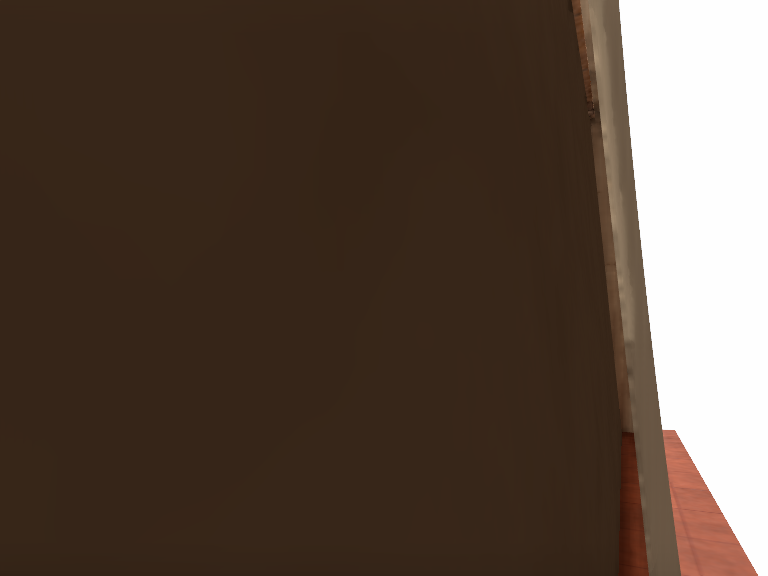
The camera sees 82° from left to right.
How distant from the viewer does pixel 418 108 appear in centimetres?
27.5

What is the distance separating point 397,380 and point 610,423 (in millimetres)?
2408

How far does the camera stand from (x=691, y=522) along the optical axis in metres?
2.088

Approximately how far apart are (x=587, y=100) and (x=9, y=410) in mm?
5039

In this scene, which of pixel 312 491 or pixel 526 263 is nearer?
pixel 312 491

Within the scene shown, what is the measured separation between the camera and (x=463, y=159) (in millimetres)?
352

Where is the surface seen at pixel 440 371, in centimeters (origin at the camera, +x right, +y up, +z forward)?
(3.4, -5.0, 26.6)

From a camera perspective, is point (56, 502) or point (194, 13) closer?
point (56, 502)

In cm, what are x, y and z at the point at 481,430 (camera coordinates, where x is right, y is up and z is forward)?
(7.2, -10.6, 32.7)

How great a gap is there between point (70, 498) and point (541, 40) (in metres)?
1.147

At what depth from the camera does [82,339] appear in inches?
3.61

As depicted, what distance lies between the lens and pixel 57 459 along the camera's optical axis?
86 mm

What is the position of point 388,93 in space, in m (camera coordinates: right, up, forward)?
(0.002, 0.105, 0.237)

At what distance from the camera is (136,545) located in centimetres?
9.8

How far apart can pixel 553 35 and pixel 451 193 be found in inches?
50.28

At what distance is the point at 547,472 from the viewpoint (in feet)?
1.804

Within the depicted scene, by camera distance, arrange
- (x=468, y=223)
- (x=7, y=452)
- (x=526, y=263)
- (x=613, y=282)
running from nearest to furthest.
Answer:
(x=7, y=452) < (x=468, y=223) < (x=526, y=263) < (x=613, y=282)

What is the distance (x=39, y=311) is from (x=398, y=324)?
156 millimetres

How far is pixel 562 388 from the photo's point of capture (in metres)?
0.747

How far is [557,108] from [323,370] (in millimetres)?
1244

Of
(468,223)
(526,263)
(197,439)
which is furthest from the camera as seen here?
(526,263)

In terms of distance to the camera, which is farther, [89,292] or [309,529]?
[309,529]

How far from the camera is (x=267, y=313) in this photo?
14.1 cm
